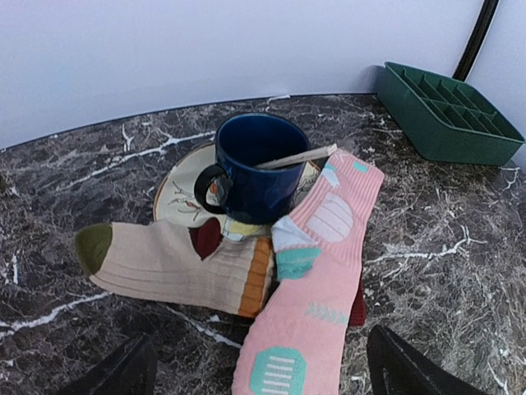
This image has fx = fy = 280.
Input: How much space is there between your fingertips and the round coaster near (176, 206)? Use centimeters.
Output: I'd put it at 23.0 cm.
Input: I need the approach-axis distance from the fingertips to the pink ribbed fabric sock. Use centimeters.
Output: Around 8.2 cm forward.
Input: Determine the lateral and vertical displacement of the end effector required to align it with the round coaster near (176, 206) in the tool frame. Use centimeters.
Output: Shift 8.9 cm to the left and 4.4 cm down.
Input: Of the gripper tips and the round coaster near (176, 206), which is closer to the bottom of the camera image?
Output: The gripper tips are closer to the bottom edge than the round coaster near (176, 206).
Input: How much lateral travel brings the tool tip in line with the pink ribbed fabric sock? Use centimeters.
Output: Approximately 2.8 cm to the right.
